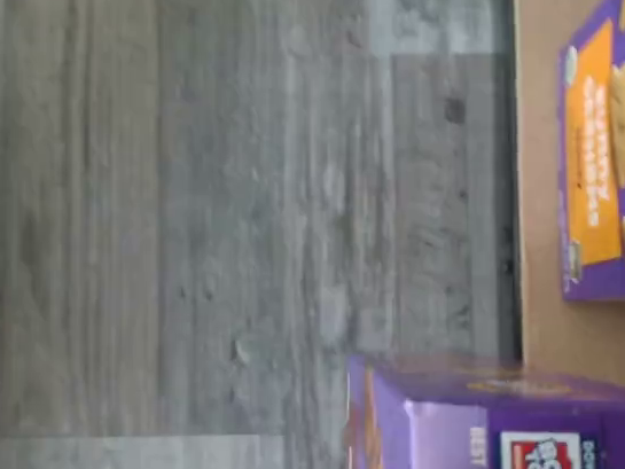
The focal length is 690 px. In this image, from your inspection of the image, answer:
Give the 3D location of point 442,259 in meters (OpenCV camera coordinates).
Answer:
(0.085, 0.016, 0.449)

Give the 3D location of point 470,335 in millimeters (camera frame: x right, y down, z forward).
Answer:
(103, 65, 443)

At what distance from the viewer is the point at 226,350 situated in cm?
44.6

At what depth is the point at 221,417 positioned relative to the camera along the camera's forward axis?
441mm

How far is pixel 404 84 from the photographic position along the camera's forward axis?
463 mm

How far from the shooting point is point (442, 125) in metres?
0.459

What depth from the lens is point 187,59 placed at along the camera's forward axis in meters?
0.469

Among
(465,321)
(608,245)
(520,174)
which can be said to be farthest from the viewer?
(465,321)

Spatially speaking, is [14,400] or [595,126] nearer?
[595,126]

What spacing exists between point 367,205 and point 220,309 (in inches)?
4.61

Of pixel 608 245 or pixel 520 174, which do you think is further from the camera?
pixel 520 174

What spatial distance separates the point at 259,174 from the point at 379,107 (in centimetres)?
9.1

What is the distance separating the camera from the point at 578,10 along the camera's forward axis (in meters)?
0.393

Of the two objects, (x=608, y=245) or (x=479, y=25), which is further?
(x=479, y=25)

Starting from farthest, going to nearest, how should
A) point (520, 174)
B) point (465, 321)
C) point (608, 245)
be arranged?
point (465, 321) > point (520, 174) > point (608, 245)

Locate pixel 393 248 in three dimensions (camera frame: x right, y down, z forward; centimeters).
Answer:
(5.3, 0.9, 45.1)

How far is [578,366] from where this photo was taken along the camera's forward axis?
37.2 centimetres

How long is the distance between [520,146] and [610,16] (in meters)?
0.097

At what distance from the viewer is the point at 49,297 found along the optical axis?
0.454 m

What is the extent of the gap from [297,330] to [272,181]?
0.326ft

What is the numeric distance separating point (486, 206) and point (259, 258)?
15.3 cm

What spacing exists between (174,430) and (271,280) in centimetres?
11.3

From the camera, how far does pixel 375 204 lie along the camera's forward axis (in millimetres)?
454
